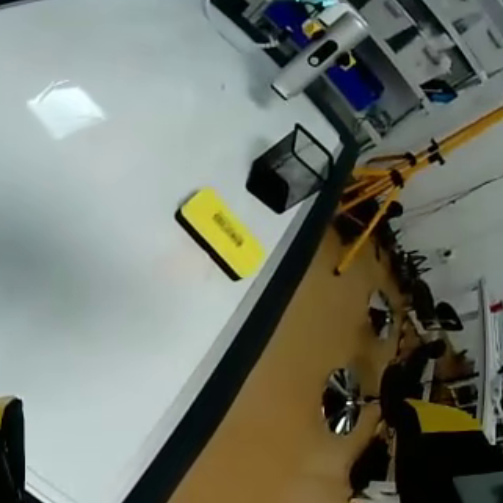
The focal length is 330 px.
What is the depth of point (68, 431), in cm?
23.2
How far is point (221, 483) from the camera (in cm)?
107.0
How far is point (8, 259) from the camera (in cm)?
25.2
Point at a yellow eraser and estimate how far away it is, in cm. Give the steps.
Pixel: (207, 220)
Edge pixels: (189, 198), (253, 271)
Size in pixels = sqrt((253 - 189)^2 + (271 - 198)^2) = 97 px
True size: about 11.0 cm
Distance = focal length * true size / size in pixels = 330 * 11.0 / 97 = 37.4 cm
